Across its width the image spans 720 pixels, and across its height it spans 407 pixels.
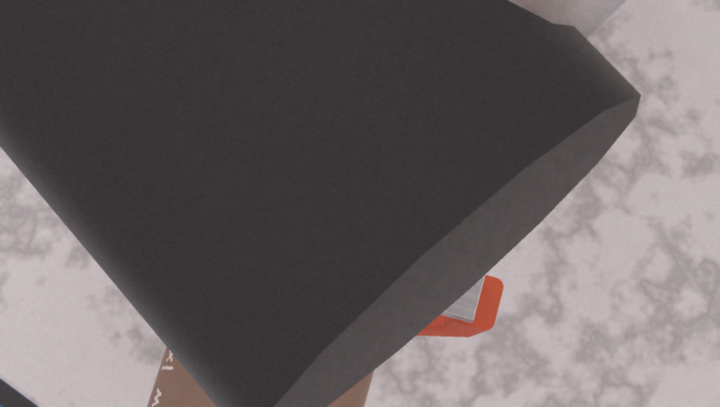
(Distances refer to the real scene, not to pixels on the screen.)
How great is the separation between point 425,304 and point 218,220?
61mm

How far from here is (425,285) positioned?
228mm

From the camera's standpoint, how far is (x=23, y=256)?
66.0 centimetres

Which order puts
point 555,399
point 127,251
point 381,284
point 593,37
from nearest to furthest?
point 381,284, point 127,251, point 555,399, point 593,37

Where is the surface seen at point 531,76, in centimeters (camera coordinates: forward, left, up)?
(21.0, -2.8, 2.1)

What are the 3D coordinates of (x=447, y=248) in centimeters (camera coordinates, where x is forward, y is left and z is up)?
(21.0, -1.4, -0.7)

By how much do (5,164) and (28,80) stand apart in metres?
0.468

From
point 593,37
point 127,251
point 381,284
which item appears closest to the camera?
point 381,284

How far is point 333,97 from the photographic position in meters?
0.202

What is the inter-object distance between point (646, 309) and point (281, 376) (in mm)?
471

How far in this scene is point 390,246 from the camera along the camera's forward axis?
0.197 meters

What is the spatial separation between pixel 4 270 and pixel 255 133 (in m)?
0.485

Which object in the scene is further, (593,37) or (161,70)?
(593,37)

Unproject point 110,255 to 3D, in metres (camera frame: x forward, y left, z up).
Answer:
(0.231, 0.044, -0.009)

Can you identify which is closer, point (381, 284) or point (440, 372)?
point (381, 284)

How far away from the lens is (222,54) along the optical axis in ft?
0.671

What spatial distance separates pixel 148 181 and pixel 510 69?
0.203ft

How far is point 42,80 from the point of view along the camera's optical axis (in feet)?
0.721

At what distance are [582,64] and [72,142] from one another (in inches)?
3.46

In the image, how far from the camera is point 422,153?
200 mm

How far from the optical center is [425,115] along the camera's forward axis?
20.1cm

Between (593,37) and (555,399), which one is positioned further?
(593,37)

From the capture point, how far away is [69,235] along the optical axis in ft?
2.173
